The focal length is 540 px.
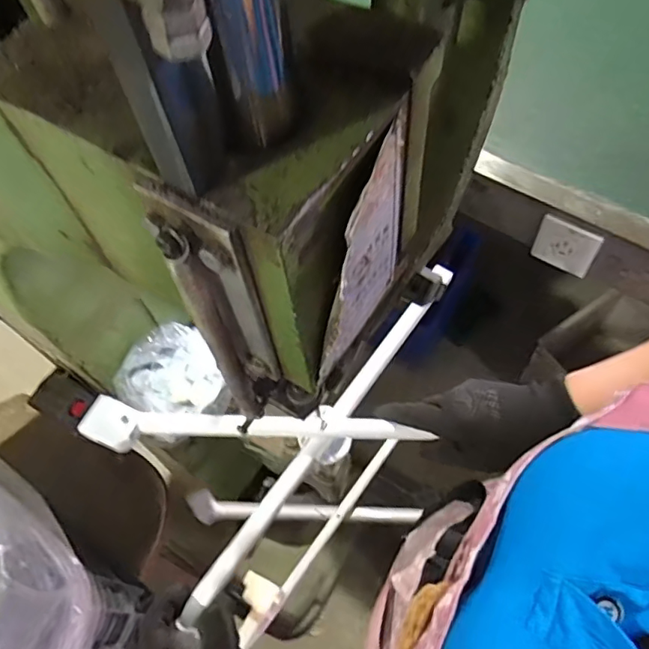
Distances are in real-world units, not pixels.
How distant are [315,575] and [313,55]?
1341mm

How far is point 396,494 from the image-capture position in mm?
1307

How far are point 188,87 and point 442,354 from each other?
5.465ft

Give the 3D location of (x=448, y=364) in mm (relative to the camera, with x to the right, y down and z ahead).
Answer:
(401, 130, 1745)

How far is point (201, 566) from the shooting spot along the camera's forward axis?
1.363m

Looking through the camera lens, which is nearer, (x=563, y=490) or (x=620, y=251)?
(x=563, y=490)

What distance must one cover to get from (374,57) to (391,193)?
0.169 ft

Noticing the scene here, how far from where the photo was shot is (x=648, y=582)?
21.9cm

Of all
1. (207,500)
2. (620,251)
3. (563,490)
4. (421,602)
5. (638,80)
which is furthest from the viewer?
(638,80)

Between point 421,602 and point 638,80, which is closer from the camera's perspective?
point 421,602

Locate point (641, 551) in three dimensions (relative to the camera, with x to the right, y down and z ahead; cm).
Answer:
(13.4, 9.6, 22.7)

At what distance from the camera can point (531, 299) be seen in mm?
1833

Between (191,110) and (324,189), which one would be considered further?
(324,189)

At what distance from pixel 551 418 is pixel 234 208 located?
33.4 cm

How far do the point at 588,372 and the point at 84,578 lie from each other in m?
0.530

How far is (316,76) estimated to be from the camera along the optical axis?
198mm

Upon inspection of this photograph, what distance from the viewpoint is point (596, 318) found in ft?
4.603

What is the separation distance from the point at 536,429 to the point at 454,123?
246 millimetres

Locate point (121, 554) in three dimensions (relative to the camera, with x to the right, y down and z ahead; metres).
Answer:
(-0.302, 0.342, 0.802)

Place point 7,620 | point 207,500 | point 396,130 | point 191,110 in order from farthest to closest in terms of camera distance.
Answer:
point 207,500, point 7,620, point 396,130, point 191,110

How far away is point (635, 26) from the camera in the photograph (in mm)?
1234

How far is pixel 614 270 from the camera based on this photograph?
31.38 inches

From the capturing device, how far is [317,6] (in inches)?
8.07
